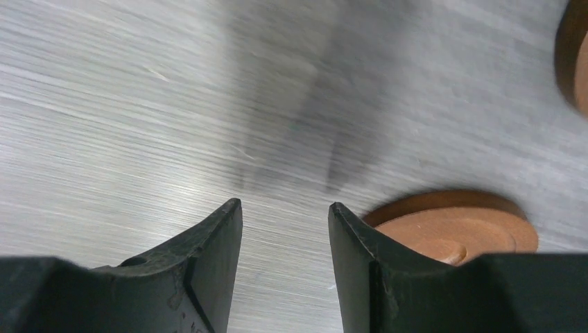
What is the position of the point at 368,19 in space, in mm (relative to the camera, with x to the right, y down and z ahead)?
(25, -47, 94)

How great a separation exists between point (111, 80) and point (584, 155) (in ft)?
0.654

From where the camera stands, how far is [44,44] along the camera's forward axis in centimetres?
10.3

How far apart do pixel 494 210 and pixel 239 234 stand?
4.83 inches

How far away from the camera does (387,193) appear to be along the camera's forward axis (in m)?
0.153

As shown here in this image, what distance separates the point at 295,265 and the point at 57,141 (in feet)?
0.512

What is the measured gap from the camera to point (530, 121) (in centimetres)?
11.8

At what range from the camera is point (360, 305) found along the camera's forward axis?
0.262ft

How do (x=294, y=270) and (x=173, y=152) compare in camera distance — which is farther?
(x=294, y=270)

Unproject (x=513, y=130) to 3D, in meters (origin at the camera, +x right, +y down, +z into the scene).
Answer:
(0.092, -0.016, 0.122)

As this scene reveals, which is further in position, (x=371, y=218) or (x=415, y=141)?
(x=371, y=218)

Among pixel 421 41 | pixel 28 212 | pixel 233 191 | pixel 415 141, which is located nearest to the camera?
pixel 421 41

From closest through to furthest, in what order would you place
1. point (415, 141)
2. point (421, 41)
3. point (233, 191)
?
point (421, 41), point (415, 141), point (233, 191)

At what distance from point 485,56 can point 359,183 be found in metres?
0.073

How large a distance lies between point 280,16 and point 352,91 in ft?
0.121

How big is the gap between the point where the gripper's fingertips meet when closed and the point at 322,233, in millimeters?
44

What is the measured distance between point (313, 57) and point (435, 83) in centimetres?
4.5

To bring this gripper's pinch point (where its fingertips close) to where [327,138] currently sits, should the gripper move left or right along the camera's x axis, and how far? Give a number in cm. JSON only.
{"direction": "right", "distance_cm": 1.9}

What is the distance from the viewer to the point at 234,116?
0.122m

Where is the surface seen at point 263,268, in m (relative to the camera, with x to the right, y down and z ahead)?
(-0.020, 0.071, 0.217)

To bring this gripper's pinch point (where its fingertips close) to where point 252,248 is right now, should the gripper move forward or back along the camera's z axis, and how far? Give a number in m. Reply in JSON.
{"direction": "forward", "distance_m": 0.048}

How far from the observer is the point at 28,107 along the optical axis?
123mm

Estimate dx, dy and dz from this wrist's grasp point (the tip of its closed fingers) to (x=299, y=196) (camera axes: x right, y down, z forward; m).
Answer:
(0.008, -0.004, 0.008)

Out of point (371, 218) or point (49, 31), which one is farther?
point (371, 218)

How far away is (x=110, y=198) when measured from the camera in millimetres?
165

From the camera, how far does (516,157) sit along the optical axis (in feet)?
0.434

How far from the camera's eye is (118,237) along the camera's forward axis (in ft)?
0.639
